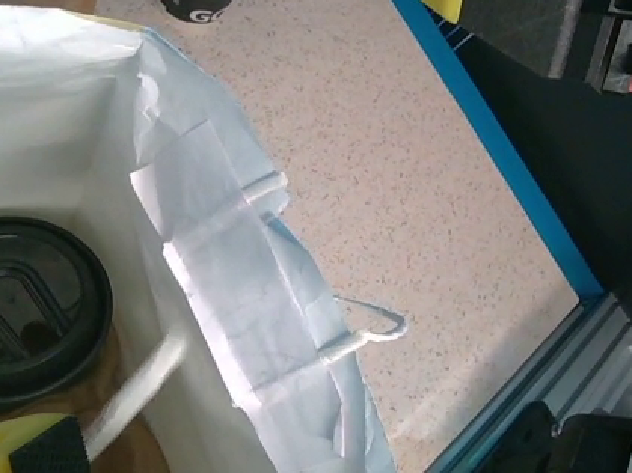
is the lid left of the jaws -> Yes.
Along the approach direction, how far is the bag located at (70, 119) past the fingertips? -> 16.6 cm.
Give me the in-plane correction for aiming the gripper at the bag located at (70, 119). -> 12.0 cm left and 0.4 cm up.
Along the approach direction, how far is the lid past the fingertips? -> 14.5 cm.
